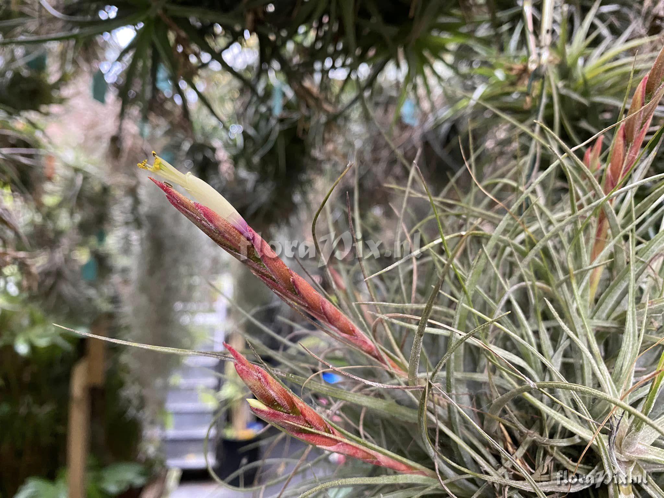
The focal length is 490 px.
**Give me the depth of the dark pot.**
1808 millimetres.

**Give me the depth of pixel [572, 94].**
675 millimetres.

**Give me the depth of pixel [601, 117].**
705 millimetres.

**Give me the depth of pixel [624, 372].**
390 millimetres.

